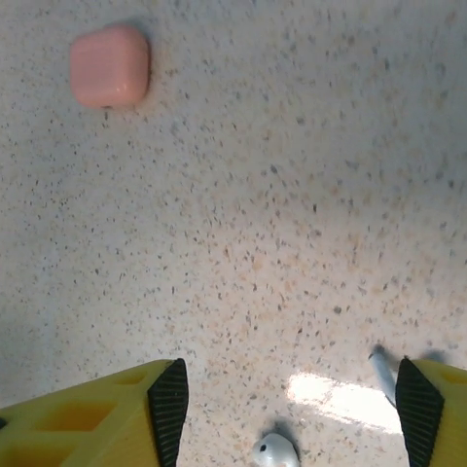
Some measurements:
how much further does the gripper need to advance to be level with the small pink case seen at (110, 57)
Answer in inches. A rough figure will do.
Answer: 7 in
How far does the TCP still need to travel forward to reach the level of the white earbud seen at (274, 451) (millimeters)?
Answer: 50 mm
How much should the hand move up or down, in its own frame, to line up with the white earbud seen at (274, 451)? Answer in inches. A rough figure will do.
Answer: 4 in down
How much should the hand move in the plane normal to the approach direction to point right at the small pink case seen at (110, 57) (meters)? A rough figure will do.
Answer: 0.10 m to the left, 0.07 m up
